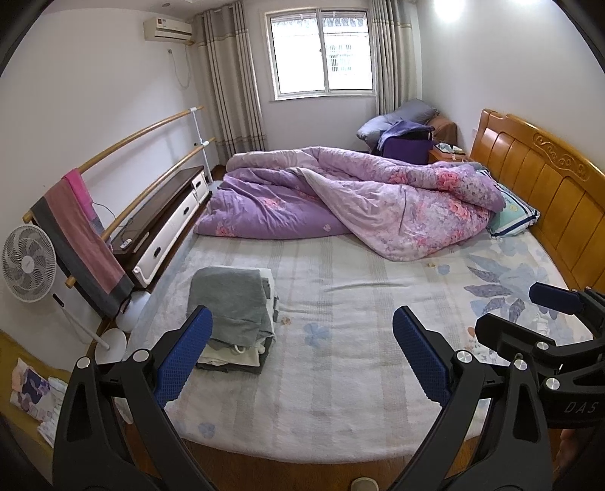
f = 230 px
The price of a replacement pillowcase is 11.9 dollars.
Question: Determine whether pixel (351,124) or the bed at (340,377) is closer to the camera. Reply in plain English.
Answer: The bed at (340,377) is closest.

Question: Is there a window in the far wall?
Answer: Yes, there is a window in the far wall.

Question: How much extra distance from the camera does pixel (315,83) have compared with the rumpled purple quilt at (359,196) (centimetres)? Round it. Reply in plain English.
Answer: The gap is 162 cm.

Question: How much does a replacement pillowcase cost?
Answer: 11.9 dollars

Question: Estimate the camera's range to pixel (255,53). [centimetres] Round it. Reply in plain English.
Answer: Roughly 228 cm from the viewpoint.

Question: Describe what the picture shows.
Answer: Two black gripper jaws with blue pads reach toward a bed with a bunched-up floral quilt and a folded stack of cloth, with a white fan and a wooden double rail on the left.

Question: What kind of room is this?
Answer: A bedroom

